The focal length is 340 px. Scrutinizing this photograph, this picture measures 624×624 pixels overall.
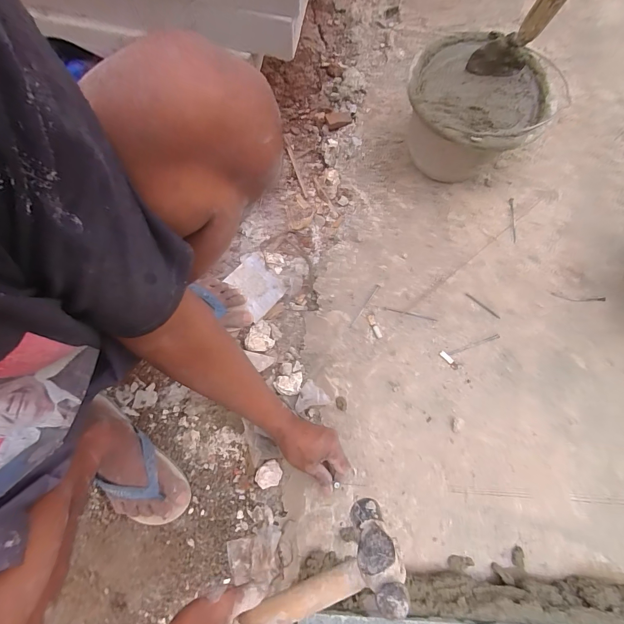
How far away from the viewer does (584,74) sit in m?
0.818

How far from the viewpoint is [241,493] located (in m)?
0.597

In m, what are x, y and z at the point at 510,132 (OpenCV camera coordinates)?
(0.333, -0.302, 0.577)

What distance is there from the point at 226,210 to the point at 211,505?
0.521 m

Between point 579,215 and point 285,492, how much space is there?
0.797 meters

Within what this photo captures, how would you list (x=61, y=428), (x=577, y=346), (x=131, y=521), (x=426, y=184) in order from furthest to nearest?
1. (x=426, y=184)
2. (x=577, y=346)
3. (x=131, y=521)
4. (x=61, y=428)

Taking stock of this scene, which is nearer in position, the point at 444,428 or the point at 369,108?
the point at 444,428

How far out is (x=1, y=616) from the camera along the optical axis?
9.34 inches

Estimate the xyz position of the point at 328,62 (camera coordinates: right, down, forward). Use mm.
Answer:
(38, -575, 790)

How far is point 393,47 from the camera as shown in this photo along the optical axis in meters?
0.812

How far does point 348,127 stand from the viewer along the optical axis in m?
0.760

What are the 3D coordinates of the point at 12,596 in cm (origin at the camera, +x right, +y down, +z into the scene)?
(-21.7, 20.6, 24.8)

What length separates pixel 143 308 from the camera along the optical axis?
26.3 cm

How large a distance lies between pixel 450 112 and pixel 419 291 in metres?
0.313

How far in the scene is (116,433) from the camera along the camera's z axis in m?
0.520

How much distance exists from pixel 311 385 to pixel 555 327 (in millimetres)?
468

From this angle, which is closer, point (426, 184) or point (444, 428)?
point (444, 428)

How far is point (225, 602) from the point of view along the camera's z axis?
0.326m

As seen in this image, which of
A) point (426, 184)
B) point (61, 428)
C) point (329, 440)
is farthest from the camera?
point (426, 184)

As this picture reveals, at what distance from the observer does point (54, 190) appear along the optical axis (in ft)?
0.539

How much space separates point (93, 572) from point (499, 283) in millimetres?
855

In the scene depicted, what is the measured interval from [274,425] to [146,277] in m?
0.293

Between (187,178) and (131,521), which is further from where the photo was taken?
(131,521)
